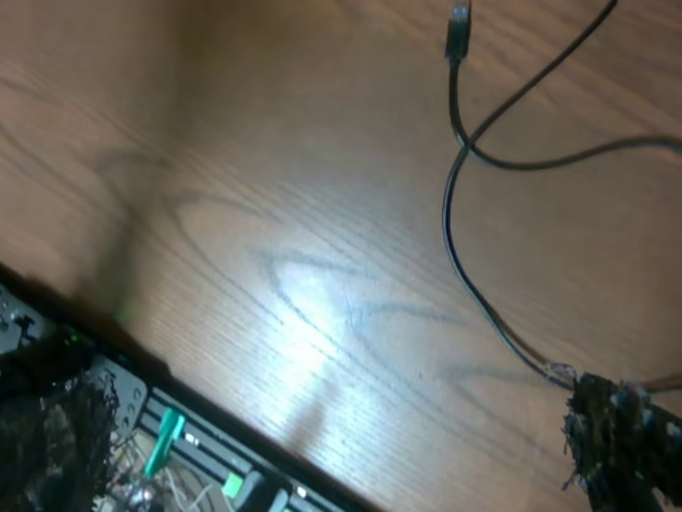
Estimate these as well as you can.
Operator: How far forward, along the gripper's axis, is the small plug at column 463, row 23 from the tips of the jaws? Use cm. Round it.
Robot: About 32cm.
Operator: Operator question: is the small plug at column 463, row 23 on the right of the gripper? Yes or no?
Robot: Yes.
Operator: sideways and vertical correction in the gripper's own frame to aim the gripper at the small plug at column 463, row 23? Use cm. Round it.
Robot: Right 10cm, up 9cm.
